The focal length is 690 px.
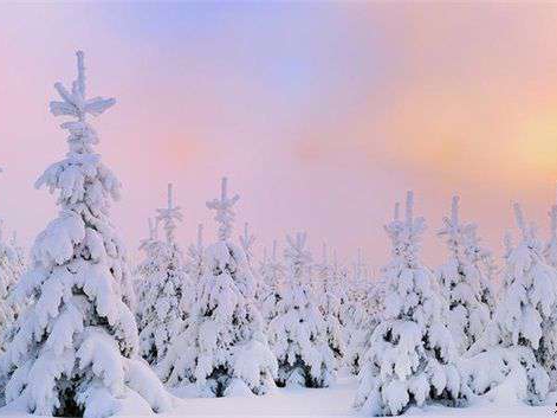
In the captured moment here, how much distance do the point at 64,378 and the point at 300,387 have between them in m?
19.4

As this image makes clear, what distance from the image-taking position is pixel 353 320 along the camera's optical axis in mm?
60019

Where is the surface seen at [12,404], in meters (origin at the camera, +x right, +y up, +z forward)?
(-7.52, -5.52, 19.43)

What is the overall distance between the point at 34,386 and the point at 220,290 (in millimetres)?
13546

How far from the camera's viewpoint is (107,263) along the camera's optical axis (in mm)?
20622

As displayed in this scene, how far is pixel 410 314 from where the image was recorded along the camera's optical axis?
1021 inches

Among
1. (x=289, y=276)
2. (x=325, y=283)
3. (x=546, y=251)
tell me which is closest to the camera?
(x=546, y=251)

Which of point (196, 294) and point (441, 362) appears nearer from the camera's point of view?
point (441, 362)

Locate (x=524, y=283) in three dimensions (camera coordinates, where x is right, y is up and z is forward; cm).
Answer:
(969, -294, 2743)

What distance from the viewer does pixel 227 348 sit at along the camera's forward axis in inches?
1261

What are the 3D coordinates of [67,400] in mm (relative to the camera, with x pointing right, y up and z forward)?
(-6139, -5588, 20074)

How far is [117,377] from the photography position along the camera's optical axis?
63.4ft

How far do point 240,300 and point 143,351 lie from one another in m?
9.92

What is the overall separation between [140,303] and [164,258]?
3.01 meters

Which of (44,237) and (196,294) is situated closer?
(44,237)

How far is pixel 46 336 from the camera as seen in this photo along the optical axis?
20.3m

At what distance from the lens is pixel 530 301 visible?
27148mm

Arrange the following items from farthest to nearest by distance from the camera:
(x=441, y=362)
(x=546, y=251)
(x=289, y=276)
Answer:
(x=289, y=276) > (x=546, y=251) > (x=441, y=362)

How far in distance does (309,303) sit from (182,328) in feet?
24.8

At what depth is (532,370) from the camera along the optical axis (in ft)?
86.6

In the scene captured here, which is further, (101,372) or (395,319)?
(395,319)

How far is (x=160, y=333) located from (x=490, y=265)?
97.8 ft

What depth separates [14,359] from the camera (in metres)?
19.9
